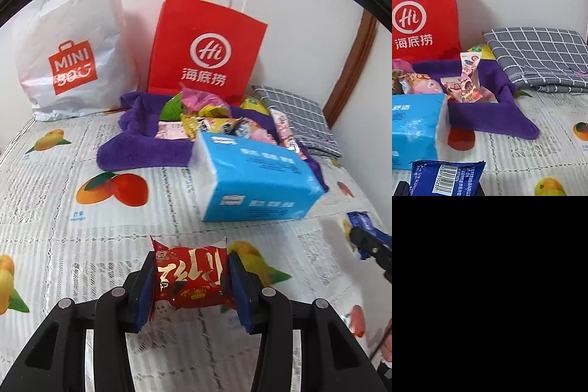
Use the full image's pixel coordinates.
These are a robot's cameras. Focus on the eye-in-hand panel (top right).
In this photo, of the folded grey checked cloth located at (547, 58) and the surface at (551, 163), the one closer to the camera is the surface at (551, 163).
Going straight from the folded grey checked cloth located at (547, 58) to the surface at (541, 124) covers 24 centimetres.
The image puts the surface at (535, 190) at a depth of 18 centimetres.
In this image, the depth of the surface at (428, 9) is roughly 37 centimetres.
